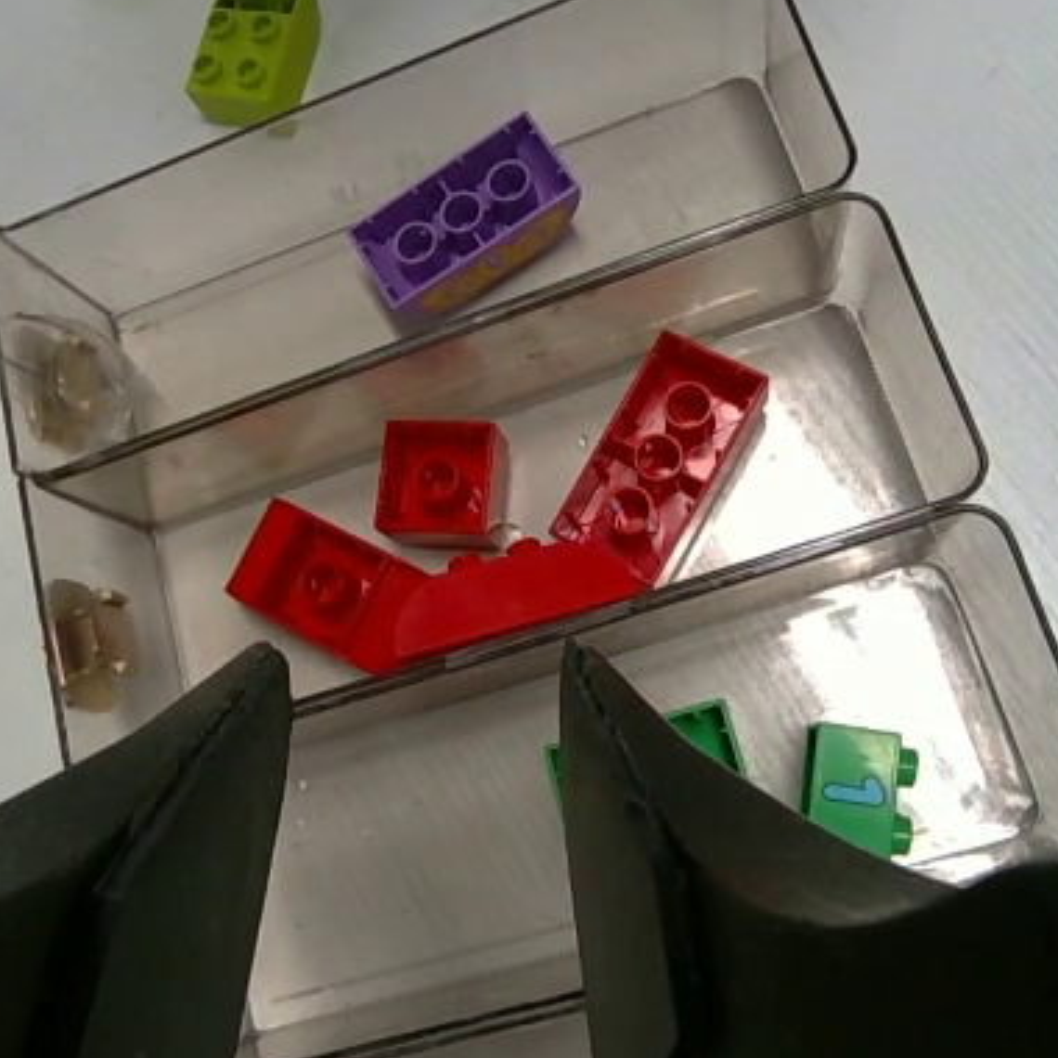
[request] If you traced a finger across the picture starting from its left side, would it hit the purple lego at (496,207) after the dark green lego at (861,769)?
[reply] No.
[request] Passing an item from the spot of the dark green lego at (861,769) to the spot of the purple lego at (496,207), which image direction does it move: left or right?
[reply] Left.
